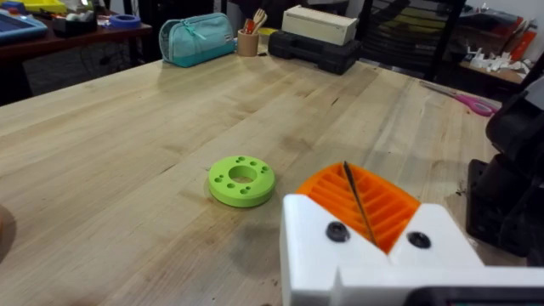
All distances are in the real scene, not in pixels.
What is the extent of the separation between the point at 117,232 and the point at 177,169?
12.0cm

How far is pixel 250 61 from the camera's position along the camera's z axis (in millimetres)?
821

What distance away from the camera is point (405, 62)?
149.9cm

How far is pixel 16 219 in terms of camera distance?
13.07 inches

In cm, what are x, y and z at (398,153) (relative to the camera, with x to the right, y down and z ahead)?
(22.4, -0.5, 53.9)

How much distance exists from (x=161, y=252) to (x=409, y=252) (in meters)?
0.275

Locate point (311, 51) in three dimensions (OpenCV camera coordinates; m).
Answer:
(0.114, -0.284, 0.841)

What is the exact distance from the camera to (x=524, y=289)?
3.43 inches

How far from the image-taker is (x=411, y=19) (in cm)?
142.9

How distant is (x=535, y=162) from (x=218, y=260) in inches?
14.02

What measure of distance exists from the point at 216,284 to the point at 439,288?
9.90 inches

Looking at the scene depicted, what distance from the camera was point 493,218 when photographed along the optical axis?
0.406m

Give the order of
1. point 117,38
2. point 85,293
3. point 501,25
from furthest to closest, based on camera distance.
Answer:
point 501,25
point 117,38
point 85,293

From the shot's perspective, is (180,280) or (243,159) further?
(243,159)

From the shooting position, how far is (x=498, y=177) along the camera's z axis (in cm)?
41.3

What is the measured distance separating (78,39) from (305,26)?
2.604 ft

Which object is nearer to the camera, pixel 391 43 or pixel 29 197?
pixel 29 197

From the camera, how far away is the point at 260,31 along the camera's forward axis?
1.023 meters

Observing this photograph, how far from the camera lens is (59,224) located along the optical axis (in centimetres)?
33.3

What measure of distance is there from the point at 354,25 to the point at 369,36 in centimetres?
73.7

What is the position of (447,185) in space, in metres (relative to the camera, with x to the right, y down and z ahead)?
(0.276, 0.046, 0.480)

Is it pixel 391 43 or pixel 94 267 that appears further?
pixel 391 43

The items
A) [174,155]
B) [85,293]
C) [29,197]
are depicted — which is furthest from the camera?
[174,155]
